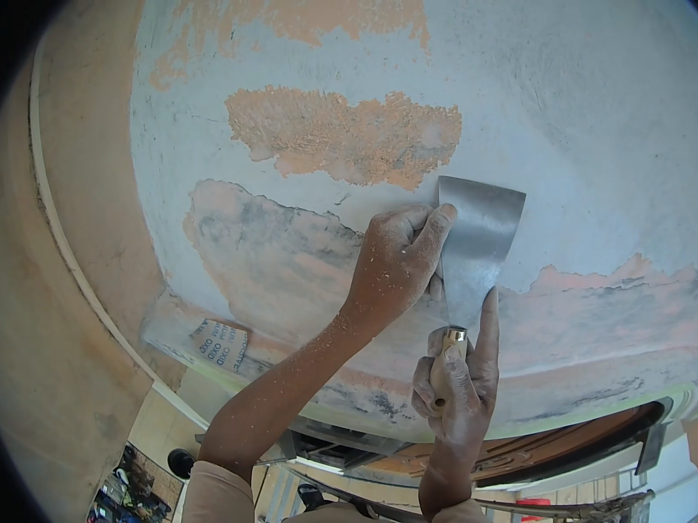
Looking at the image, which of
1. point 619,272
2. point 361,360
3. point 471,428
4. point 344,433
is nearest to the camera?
point 471,428

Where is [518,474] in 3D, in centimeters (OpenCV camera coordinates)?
(152.9, 201.4, 152.0)

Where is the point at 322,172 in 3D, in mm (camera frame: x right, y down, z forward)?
(-24, -77, 224)

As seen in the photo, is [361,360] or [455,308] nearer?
[455,308]

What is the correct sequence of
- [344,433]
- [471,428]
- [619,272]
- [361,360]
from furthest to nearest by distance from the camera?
[344,433]
[361,360]
[619,272]
[471,428]

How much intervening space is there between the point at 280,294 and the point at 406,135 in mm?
249

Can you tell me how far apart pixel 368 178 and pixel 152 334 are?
1.464 feet

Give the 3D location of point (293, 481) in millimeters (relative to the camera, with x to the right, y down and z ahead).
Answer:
(-442, 1506, 1368)

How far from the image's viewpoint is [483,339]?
18.8 cm

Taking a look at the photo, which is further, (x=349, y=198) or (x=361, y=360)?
(x=361, y=360)

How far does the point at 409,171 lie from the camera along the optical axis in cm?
20.3

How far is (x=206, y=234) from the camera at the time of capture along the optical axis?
0.31 meters

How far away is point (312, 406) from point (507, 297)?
0.31 meters

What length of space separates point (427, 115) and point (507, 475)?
117.10 inches

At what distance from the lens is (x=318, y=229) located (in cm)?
26.4

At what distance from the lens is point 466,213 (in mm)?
195

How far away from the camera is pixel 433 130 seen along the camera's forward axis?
0.579ft

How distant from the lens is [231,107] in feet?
0.65

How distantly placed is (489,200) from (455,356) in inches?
5.00

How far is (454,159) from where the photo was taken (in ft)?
0.61

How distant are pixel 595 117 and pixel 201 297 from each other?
569mm

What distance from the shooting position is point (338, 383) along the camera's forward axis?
1.288 ft

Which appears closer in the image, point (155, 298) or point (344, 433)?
point (155, 298)
